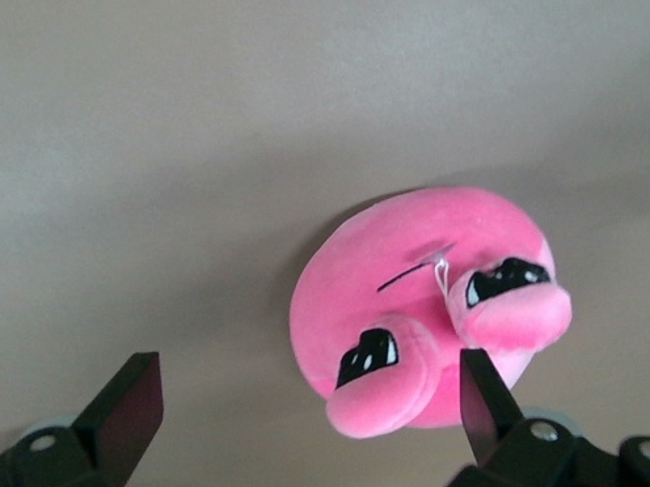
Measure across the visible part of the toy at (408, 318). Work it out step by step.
True size ≈ 18.0 cm
Edge pixels: (305, 378), (545, 240)
Apparent size = √((545 − 305)² + (378 − 240)²) = 277 px
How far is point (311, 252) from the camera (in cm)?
41.5
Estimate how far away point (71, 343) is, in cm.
43.4
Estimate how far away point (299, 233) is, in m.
0.414
